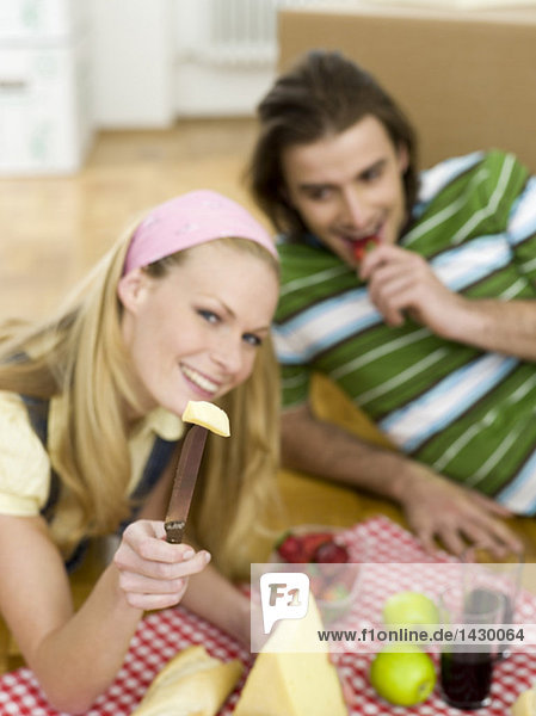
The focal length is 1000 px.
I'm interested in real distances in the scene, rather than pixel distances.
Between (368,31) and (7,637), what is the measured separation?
1412 mm

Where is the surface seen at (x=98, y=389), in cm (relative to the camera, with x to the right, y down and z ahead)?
(-22, 4, 129)

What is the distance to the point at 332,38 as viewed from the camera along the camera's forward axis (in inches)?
85.0

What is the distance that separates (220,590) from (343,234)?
649mm

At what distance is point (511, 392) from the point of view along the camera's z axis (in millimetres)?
1736

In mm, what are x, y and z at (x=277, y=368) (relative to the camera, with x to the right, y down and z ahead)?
(14, 15, 1492)

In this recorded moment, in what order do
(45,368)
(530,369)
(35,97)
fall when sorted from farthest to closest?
(35,97) > (530,369) > (45,368)

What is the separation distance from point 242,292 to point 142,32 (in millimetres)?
4342

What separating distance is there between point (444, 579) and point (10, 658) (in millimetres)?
664

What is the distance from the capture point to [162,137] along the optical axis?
529cm

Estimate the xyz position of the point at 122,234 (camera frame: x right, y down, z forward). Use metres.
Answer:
(-0.20, -0.17, 1.35)

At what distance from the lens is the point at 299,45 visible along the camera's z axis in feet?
7.26

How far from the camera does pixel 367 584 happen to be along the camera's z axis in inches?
60.6

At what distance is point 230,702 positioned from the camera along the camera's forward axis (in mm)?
1253

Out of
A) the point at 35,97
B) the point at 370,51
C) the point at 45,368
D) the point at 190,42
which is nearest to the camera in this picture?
the point at 45,368

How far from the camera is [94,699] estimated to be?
1.18 meters

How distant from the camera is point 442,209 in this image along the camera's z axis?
1.77 meters

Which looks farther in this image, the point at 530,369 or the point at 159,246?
the point at 530,369

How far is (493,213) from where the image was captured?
1.75 meters

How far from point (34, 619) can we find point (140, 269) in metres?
0.44

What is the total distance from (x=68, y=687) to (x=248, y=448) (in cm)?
47

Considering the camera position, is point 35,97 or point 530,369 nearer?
point 530,369

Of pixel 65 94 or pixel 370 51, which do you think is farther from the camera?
pixel 65 94
